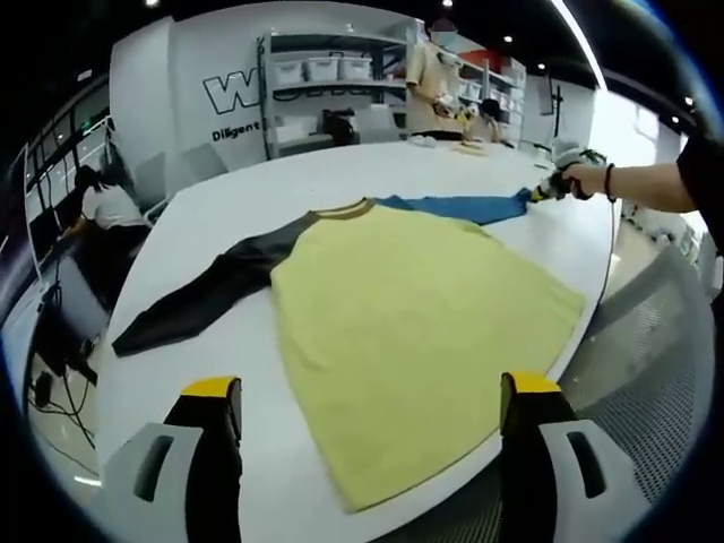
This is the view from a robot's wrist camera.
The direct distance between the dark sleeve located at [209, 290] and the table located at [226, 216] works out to 29 cm.
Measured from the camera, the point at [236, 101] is 175 cm away.
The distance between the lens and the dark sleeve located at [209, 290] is 26 cm.
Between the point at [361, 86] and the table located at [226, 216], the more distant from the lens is the point at [361, 86].
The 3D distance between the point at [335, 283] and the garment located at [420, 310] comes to 10 cm.
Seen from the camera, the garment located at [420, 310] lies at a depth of 25 cm.
